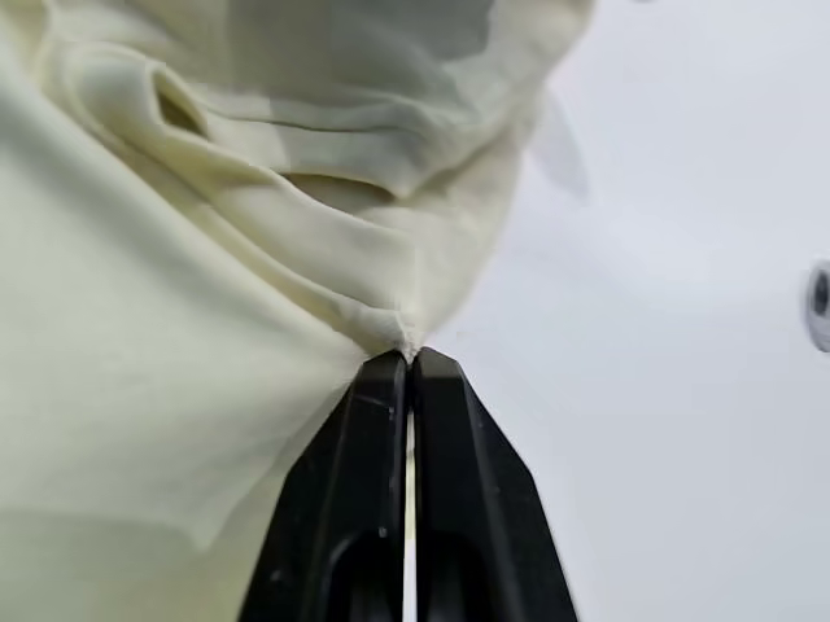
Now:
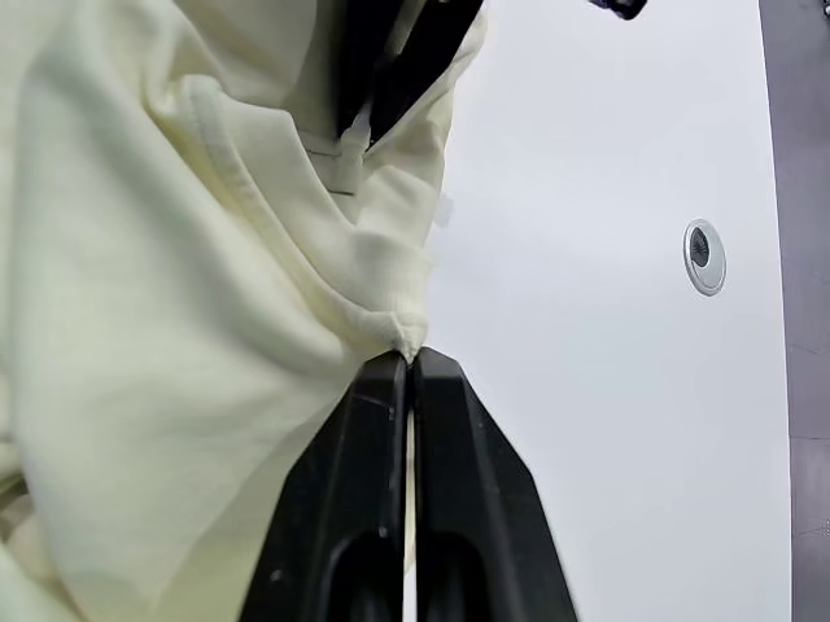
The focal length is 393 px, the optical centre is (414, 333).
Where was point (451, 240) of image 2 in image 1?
[512, 260]
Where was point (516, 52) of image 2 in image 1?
[610, 38]
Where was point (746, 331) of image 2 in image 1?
out of view
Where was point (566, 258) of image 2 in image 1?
[654, 290]
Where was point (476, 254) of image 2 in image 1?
[542, 279]
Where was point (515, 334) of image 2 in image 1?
[583, 382]
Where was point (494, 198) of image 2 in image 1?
[570, 211]
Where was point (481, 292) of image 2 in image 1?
[544, 326]
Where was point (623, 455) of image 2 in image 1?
[708, 544]
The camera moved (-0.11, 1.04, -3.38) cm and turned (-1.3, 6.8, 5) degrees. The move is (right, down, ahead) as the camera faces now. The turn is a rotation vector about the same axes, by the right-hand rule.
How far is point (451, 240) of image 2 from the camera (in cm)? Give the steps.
Same point in image 1: (512, 260)
Lens distortion: small
Without the rotation = (512, 260) rotated by (1.3, -6.8, -5) degrees = (457, 246)
Disparity in x = 457 - 451 = 6 px, too small to triangulate
Depth: about 18.9 cm
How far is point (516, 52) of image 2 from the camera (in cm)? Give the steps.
Same point in image 1: (610, 38)
Lens distortion: small
Without the rotation = (610, 38) rotated by (1.3, -6.8, -5) degrees = (532, 24)
Disparity in y = 24 - 52 = -28 px
Pixels from centre = 24 - 333 = -309 px
Depth = (focal length * move down - pixels from centre * move ahead) / disparity = (393 * 1.04 - (-309) * (-3.38)) / (-28) = (408.72 - 1044.42) / (-28) = -635.7 / (-28) = 22.7 cm
